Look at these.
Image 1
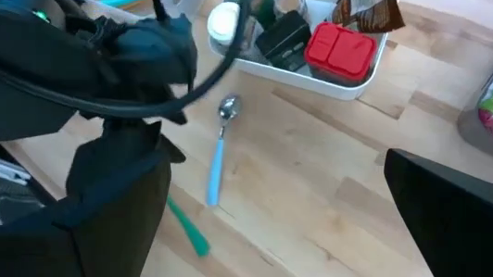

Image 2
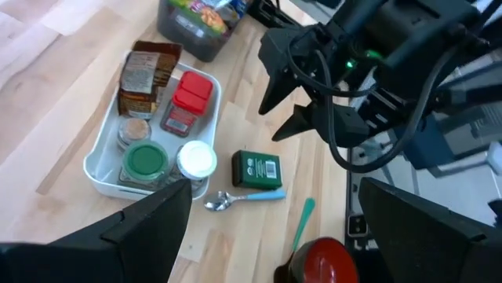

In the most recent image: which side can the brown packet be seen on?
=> left
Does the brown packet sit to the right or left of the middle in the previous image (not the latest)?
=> right
